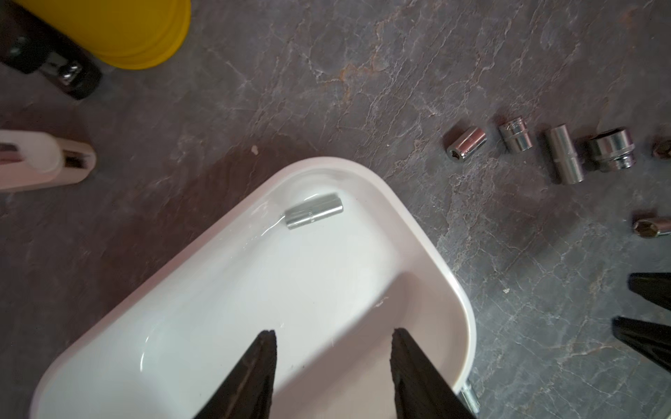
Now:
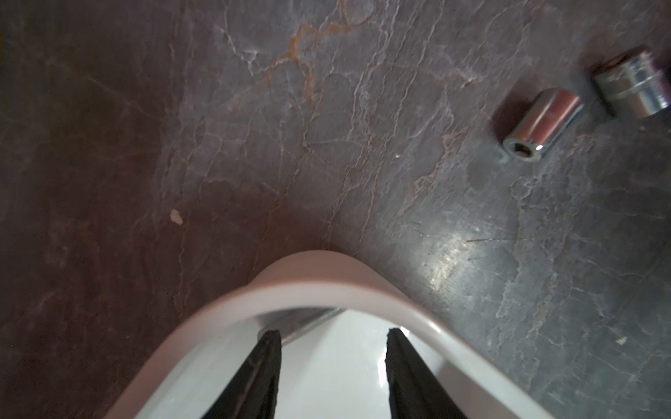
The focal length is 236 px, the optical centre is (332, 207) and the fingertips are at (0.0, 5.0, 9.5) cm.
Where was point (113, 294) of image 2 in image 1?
[204, 187]
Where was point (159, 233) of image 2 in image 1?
[242, 157]
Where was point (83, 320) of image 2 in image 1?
[180, 199]
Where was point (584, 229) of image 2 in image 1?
[488, 213]
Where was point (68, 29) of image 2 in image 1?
[225, 36]
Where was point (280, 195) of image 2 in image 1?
[318, 151]
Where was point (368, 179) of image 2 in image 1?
[369, 154]
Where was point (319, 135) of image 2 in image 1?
[347, 123]
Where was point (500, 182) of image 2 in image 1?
[443, 174]
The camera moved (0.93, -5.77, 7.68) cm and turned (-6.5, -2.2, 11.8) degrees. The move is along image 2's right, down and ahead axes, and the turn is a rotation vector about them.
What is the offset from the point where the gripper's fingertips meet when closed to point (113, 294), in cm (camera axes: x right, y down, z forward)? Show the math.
In image 1: (204, 187)
Lens distortion: small
With the camera's turn undone = (204, 187) rotated by (6.5, 2.2, -11.8) degrees = (210, 186)
Disparity in y = 186 − 294 = -108 px
Pixels from centre = 186 − 207 = -21 px
Depth = (focal length × move down − pixels from centre × move ahead) / disparity = (236 × (-5.77) − (-21) × 7.68) / (-108) = (-1361.72 − (-161.28)) / (-108) = -1200.44 / (-108) = 11.1 cm
Right of the camera ≈ -10.4 cm
Down from the camera ≈ 3.8 cm
Offset = (right, down, depth) − fingertips = (-10.4, 3.8, 11.1) − (0.0, 5.0, 9.5) = (-10.4, -1.2, 1.6) cm
Between the fingers? no
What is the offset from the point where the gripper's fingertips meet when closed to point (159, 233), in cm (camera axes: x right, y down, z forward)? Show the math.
In image 1: (242, 157)
Lens distortion: small, but non-square pixels can throw off triangulation
Depth by eye ≈ 11.6 cm
Right of the camera = (x − centre x) × depth / focal length = (159 − 332) × 11.6 / 236 = -8.5 cm
Down from the camera = (y − centre y) × depth / focal length = (233 − 207) × 11.6 / 236 = 1.3 cm
Offset = (right, down, depth) − fingertips = (-8.5, 1.3, 11.6) − (0.0, 5.0, 9.5) = (-8.5, -3.7, 2.1) cm
Between the fingers? no
